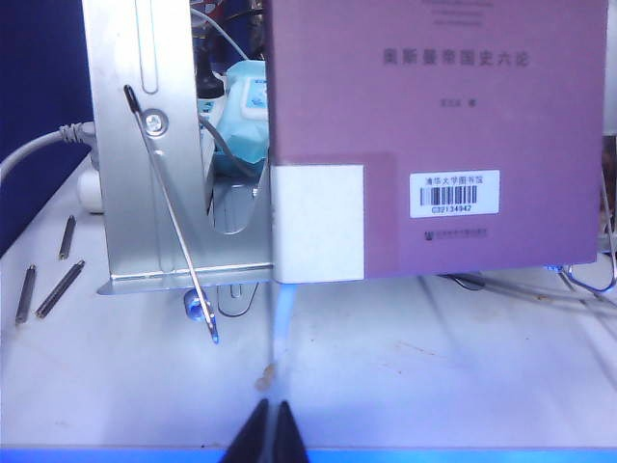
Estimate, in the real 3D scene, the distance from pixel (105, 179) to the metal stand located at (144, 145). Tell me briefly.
Approximately 2.0 centimeters.

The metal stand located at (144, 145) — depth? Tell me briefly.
I'd say 16.7 centimeters.

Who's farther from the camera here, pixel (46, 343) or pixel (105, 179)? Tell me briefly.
Pixel (46, 343).

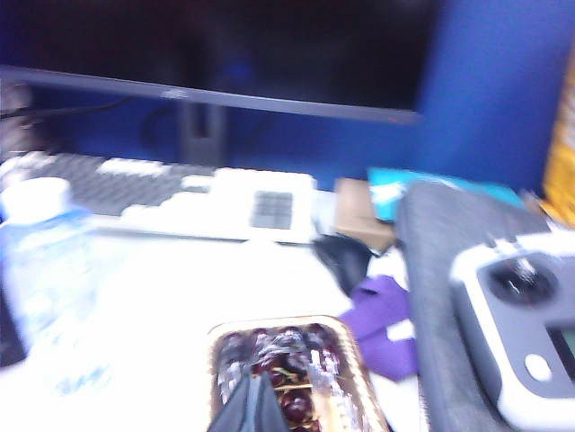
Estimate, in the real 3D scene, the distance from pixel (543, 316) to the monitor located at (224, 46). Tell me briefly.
Approximately 42.6 centimeters.

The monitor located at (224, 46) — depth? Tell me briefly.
I'd say 49.0 centimeters.

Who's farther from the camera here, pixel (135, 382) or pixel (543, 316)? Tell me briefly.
Pixel (135, 382).

